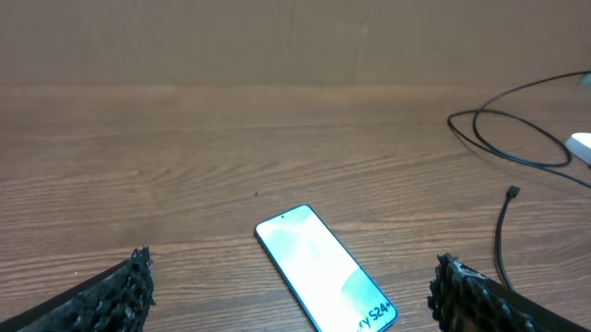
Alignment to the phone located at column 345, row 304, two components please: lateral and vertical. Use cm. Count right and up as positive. [4.7, -16.7]
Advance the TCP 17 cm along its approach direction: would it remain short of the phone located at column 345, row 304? No.
